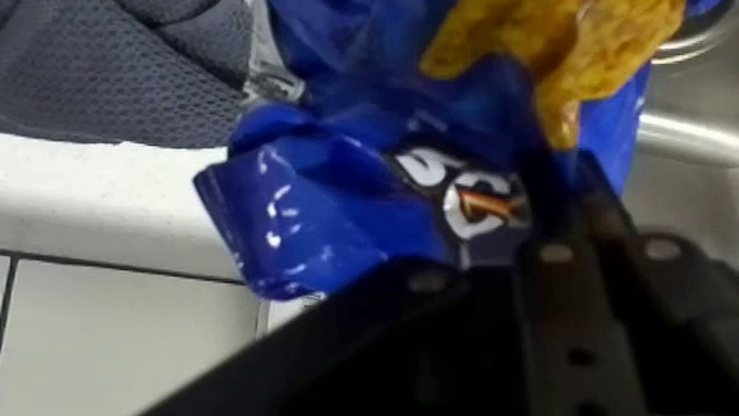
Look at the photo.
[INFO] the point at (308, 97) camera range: 15.7 cm.
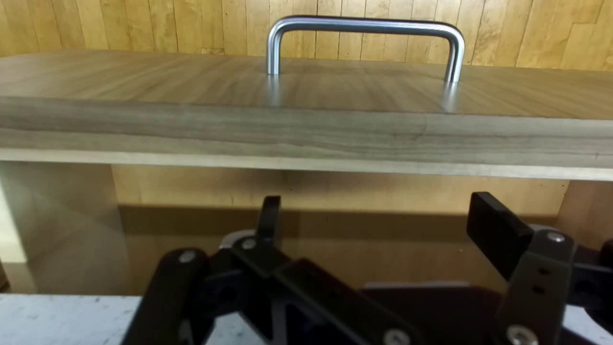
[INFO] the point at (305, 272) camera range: 9.4 cm.
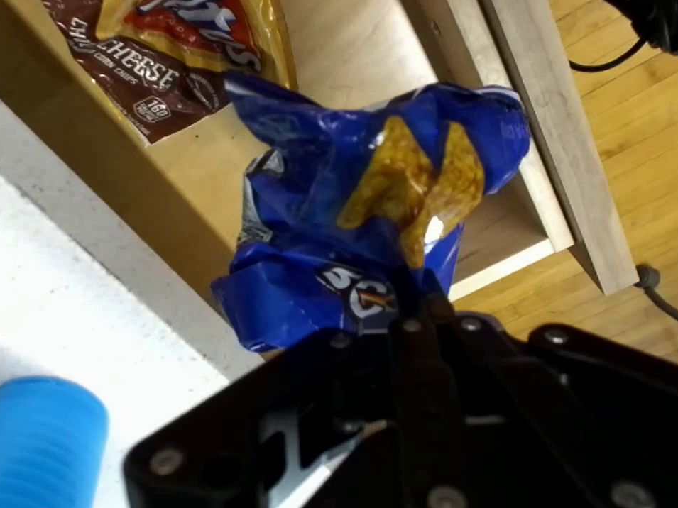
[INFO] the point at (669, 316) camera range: 139.2 cm.
